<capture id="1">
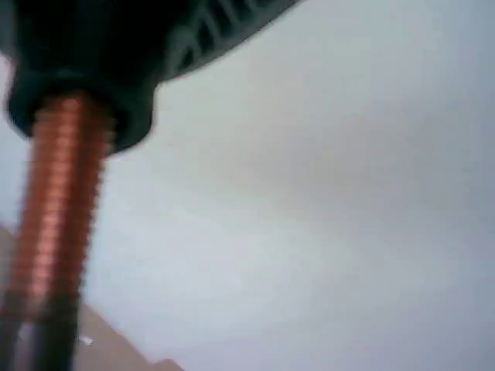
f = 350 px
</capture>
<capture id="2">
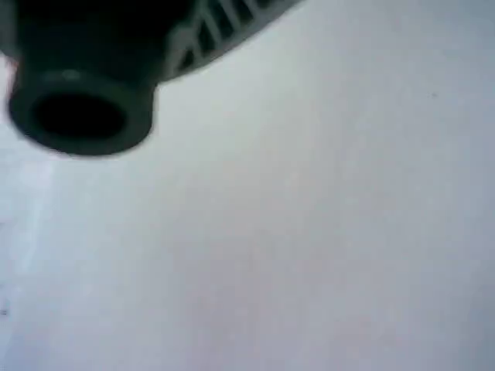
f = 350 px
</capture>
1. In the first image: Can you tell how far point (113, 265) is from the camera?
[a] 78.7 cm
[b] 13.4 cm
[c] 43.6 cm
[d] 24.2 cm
d
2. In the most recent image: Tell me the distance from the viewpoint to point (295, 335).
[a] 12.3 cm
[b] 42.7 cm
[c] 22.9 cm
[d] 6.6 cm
c
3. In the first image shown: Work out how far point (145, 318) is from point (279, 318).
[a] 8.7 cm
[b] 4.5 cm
a
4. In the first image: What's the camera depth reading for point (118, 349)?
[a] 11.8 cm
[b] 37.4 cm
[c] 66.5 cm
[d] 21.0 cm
d
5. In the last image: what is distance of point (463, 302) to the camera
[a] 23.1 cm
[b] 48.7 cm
a
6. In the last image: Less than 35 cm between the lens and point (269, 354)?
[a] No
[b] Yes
b
